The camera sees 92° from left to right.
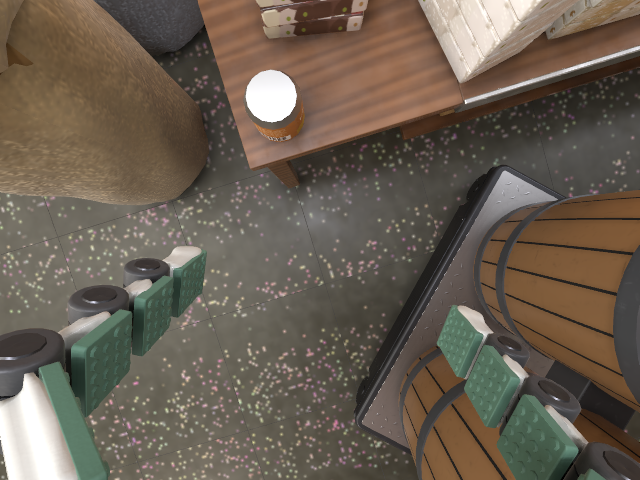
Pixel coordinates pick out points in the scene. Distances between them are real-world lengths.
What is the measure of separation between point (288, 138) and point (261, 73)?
0.106 m

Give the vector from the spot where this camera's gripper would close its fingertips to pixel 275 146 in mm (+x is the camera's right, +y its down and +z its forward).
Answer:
(-79, -188, 381)

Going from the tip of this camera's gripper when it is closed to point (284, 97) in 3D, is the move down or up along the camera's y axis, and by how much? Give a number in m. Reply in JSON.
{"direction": "up", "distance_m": 0.229}

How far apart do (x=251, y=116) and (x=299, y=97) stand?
0.243 ft

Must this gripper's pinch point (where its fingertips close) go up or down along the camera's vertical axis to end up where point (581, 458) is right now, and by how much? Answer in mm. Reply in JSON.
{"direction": "down", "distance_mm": 28}

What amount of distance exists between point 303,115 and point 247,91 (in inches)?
3.92

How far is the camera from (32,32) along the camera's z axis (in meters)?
0.375

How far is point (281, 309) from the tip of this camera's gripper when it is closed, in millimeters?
897

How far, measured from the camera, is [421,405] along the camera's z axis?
2.310ft

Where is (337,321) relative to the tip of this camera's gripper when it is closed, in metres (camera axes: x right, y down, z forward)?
(0.054, 0.240, 0.866)

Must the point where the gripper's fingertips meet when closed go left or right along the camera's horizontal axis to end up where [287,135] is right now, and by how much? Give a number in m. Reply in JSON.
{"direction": "left", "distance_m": 0.055}

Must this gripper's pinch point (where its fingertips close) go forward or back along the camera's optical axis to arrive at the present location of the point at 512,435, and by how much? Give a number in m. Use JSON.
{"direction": "back", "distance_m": 0.052}

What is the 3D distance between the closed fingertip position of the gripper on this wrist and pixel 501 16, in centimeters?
43.8

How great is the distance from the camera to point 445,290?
84.4cm

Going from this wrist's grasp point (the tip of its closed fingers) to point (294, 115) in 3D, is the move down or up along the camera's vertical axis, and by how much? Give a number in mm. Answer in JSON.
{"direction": "up", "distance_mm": 207}

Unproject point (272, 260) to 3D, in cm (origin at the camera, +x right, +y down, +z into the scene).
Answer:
(-15.4, 6.7, 100.2)

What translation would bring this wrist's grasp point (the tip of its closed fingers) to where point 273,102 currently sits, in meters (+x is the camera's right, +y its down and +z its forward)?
(-0.069, -0.222, 0.288)

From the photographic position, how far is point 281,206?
99.2cm

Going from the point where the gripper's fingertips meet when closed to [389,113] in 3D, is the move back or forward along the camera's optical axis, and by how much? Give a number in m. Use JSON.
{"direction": "forward", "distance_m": 0.376}

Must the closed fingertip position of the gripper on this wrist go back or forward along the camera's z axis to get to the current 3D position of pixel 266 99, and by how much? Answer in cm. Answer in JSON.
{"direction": "forward", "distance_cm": 28.8}
